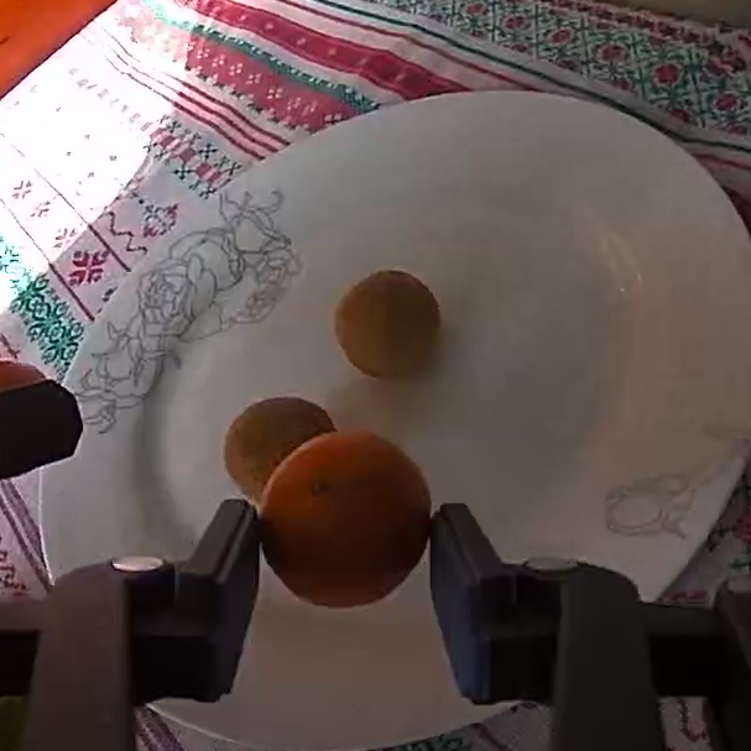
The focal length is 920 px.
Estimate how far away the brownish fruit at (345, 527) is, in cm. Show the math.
True size: about 2.7 cm
Edges: (345, 432), (345, 606)
Size in the image = 606 - 432 = 174 px
Distance = focal length * true size / size in the image = 920 * 2.7 / 174 = 14.3 cm
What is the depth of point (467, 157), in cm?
27.5
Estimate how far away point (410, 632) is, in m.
0.188
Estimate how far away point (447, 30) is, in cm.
32.0
